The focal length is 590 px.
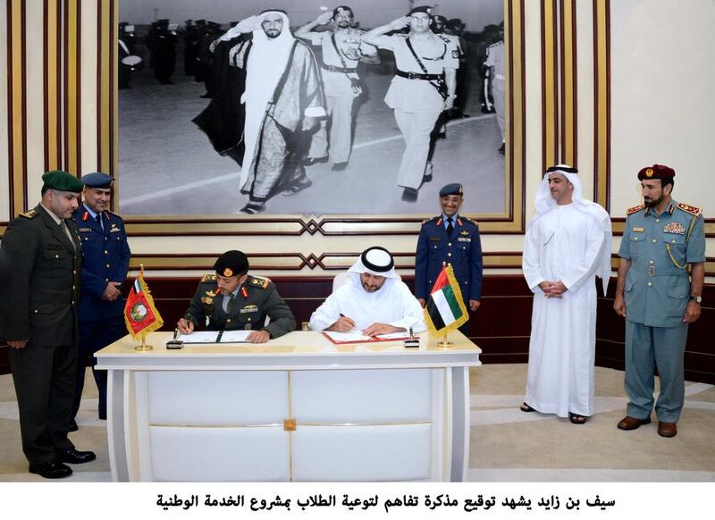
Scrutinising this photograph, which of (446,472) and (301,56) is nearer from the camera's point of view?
(446,472)

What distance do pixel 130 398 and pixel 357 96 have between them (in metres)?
3.98

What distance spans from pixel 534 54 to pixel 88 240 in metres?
4.52

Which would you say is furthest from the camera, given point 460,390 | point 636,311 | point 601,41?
point 601,41

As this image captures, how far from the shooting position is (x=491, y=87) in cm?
592

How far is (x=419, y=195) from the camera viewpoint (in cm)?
595

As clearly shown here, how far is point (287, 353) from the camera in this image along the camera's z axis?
2.80 m

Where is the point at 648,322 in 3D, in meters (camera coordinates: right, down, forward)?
(1.98, 0.43, 3.99)

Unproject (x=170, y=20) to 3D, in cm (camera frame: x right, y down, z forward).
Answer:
(-185, -237, 579)

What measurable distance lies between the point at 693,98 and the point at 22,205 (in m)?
6.56

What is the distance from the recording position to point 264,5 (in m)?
5.79

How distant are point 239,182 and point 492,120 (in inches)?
104

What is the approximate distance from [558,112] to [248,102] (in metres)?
3.11

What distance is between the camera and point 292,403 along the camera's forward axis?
2.89m

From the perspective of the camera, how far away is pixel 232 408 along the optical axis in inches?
114

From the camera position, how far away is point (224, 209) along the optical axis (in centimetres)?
590

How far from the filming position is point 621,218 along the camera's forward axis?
19.1 ft

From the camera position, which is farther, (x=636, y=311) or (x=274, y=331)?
(x=636, y=311)

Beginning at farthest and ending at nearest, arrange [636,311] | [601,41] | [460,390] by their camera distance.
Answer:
1. [601,41]
2. [636,311]
3. [460,390]

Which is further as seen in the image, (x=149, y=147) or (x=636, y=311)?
(x=149, y=147)

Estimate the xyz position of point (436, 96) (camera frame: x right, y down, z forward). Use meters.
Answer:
(0.80, -1.65, 5.91)

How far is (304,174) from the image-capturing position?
590 cm

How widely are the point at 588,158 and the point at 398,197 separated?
6.45ft
